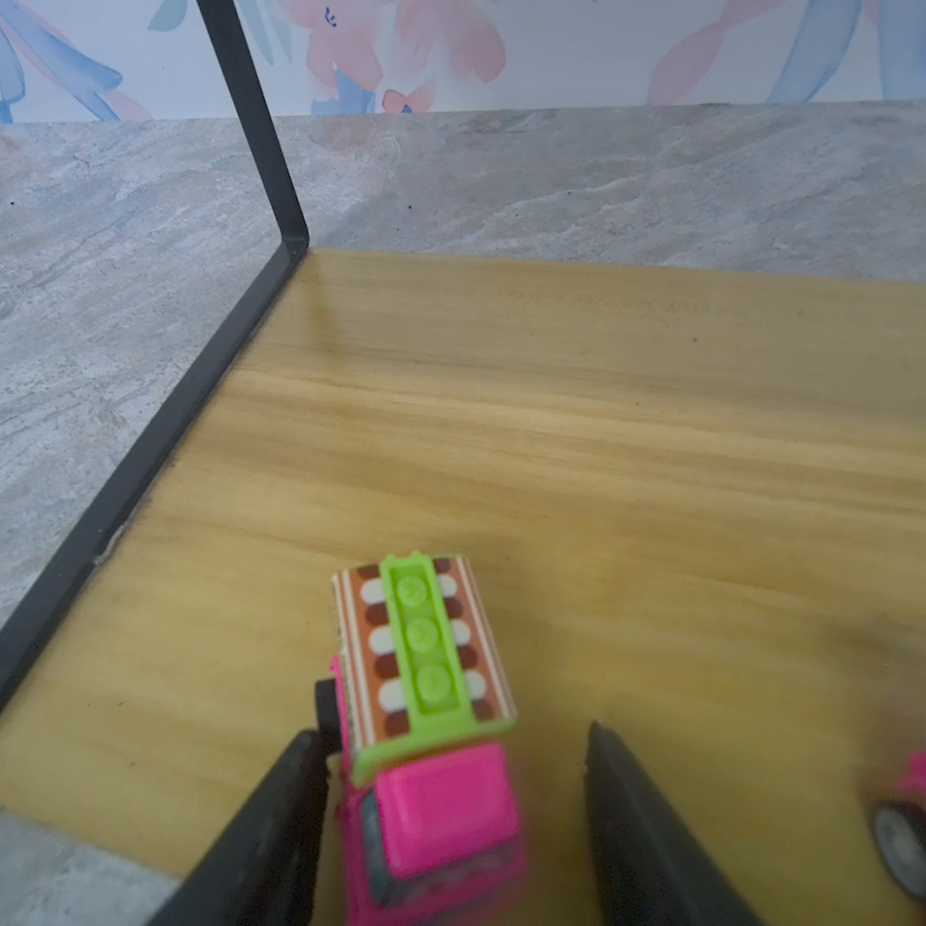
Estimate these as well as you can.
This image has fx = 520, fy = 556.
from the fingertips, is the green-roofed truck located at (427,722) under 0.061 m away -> Yes
